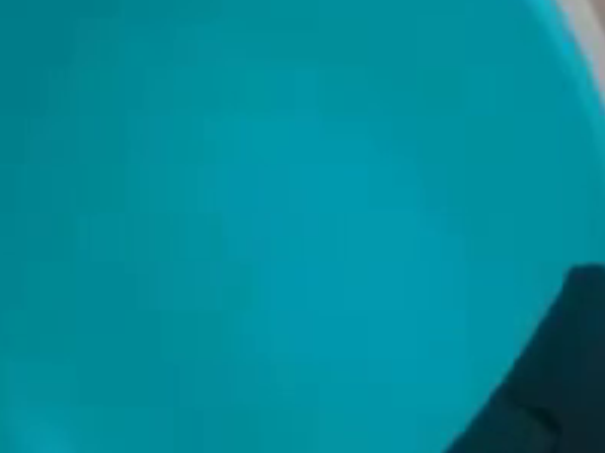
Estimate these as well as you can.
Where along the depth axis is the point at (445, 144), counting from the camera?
14cm
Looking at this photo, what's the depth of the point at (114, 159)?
17cm
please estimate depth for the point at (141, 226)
17cm
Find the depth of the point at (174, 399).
17cm
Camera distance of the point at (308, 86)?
16cm
